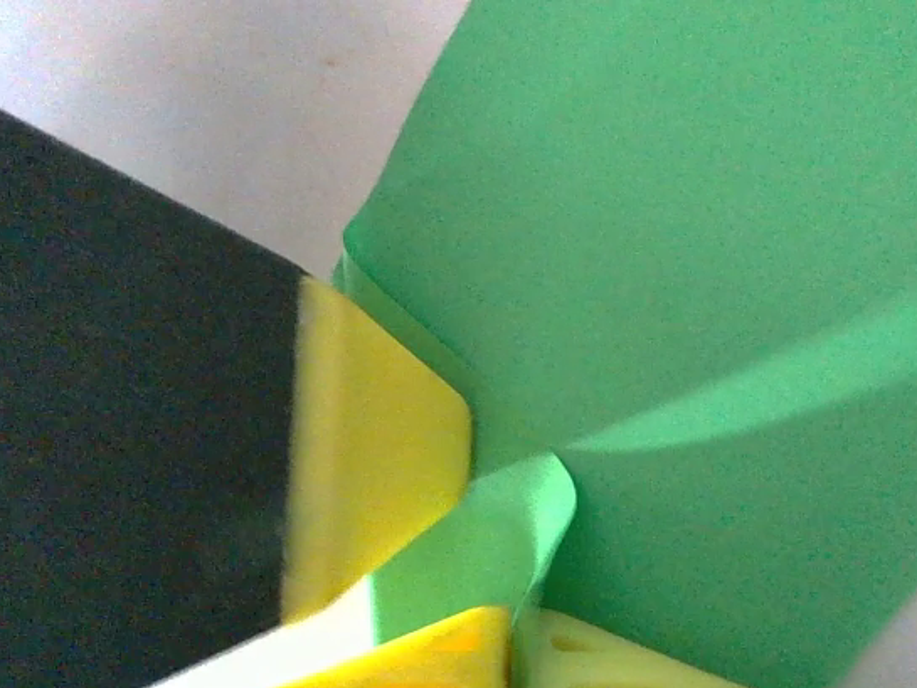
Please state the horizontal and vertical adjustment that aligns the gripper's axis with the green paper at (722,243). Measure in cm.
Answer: 2.7 centimeters right; 5.2 centimeters up
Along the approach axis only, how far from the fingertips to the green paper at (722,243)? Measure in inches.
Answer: 0.7 inches
